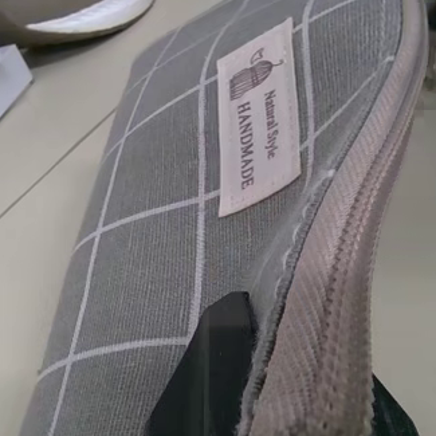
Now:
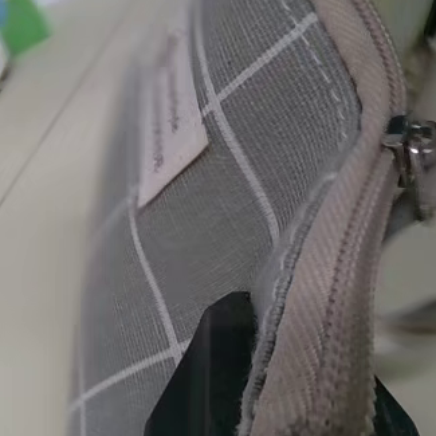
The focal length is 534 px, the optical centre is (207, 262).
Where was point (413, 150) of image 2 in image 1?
moved
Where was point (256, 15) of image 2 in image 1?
out of view
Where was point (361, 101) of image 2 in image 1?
moved
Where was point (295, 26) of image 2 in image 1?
out of view
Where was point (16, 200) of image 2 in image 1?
hidden
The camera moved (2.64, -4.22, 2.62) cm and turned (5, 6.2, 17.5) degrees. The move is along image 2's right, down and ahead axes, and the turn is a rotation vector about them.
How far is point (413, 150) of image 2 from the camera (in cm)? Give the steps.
In image 1: it moved, so can't triangulate
Depth by eye: about 7.3 cm
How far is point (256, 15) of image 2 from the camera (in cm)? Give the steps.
In image 1: out of view, so can't triangulate
Depth by eye: about 10.6 cm
